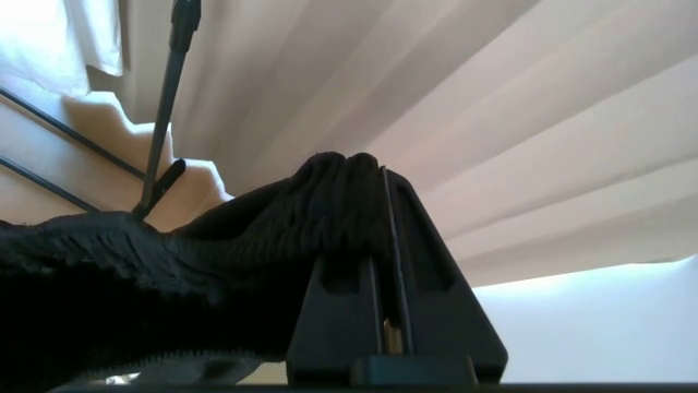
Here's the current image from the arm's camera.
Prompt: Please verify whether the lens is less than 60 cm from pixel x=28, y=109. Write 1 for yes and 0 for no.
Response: 0

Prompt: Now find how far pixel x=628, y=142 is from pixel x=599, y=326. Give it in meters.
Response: 0.467 m

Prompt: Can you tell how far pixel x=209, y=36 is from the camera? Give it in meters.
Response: 0.758 m

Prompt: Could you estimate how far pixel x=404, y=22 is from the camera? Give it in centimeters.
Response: 56.7 cm

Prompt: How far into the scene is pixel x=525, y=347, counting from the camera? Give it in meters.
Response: 0.923 m

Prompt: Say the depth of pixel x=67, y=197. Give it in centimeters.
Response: 101.1 cm

